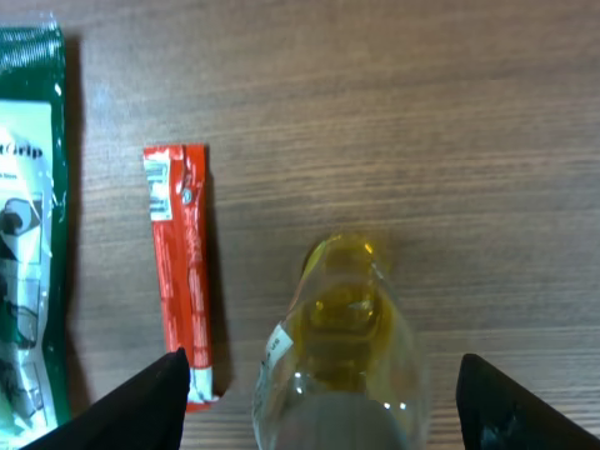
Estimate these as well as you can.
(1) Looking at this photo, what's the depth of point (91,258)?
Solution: Roughly 0.240 meters.
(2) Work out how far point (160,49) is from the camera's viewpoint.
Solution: Roughly 0.219 meters.
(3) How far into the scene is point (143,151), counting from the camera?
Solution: Roughly 0.223 meters.
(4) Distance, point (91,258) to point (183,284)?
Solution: Roughly 0.060 meters.
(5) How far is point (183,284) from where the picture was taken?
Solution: Roughly 0.224 meters.
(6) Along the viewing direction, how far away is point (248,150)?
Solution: Roughly 0.221 meters.
